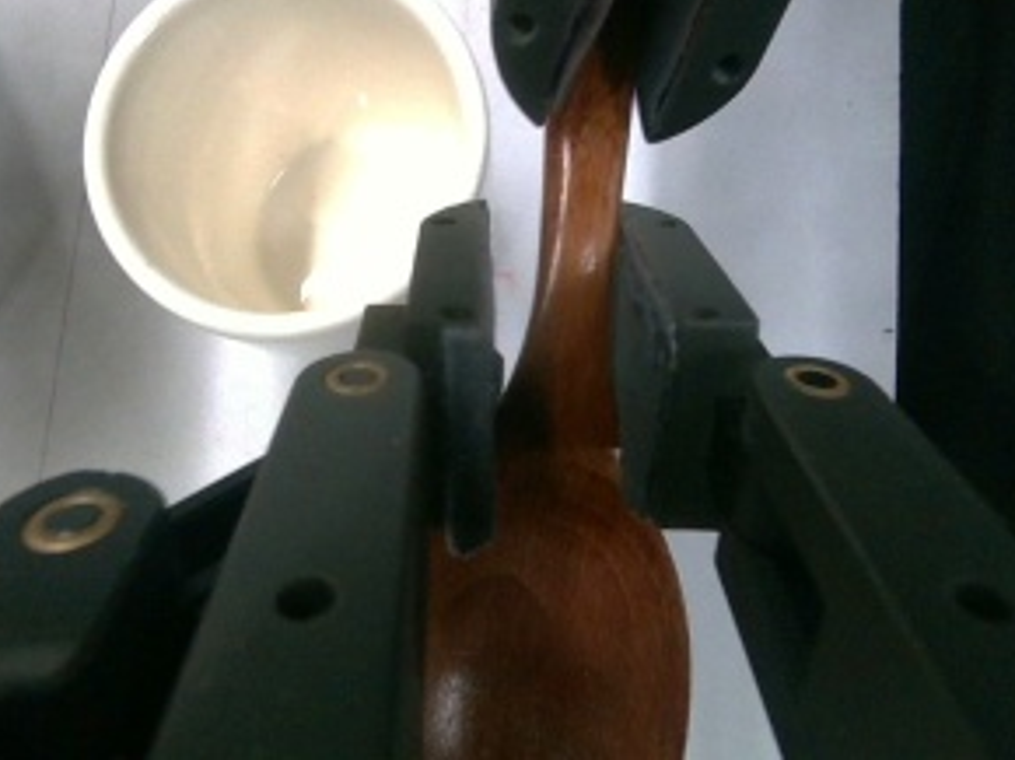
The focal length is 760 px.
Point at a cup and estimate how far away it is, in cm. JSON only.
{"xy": [288, 113], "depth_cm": 15.4}
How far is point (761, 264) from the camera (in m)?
0.182
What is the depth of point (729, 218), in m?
0.184
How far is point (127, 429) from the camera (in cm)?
18.2
